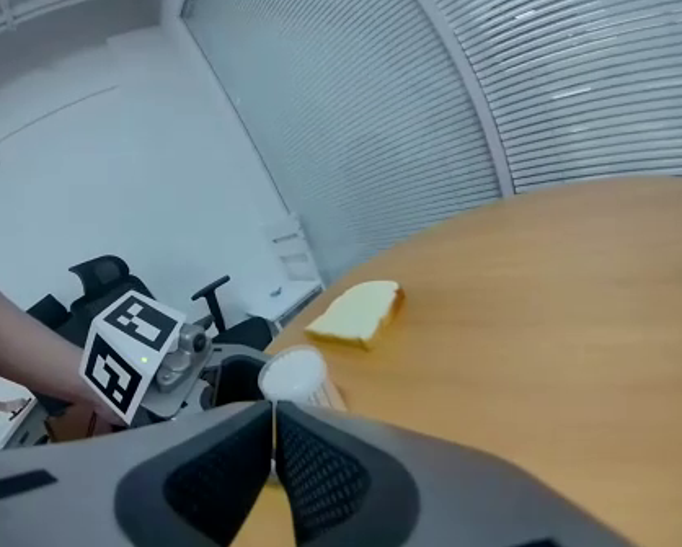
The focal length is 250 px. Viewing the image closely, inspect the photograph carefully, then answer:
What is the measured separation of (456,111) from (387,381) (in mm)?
784

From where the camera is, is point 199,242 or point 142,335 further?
point 199,242

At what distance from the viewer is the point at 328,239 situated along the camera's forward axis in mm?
1353

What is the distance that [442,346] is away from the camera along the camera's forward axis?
0.854ft

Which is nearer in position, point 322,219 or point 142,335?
point 142,335

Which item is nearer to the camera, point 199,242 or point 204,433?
point 204,433

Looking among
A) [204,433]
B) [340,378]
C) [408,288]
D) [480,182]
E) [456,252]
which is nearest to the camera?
[204,433]

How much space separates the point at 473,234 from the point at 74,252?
1652 mm

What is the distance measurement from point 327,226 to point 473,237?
2.996ft

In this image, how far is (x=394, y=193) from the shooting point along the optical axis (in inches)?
37.94

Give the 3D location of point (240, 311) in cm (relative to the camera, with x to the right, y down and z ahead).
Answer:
(-62.8, 23.9, 146.1)

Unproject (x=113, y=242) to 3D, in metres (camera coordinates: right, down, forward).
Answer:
(-1.188, -0.184, 0.960)

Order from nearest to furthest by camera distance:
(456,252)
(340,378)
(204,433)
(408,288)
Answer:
(204,433), (340,378), (408,288), (456,252)

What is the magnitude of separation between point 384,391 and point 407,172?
82.9 cm

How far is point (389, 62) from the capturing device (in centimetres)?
68.1

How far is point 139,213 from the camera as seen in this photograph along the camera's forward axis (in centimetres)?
105.7

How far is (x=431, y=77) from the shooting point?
645 millimetres

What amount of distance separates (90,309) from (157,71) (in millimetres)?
1594

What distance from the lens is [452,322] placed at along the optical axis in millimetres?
289

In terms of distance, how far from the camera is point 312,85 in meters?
0.884

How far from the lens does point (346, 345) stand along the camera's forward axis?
31.4 centimetres

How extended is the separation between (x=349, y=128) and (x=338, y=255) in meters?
0.656

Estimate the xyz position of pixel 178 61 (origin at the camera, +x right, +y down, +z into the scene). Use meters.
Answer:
(-1.017, -1.514, 1.172)
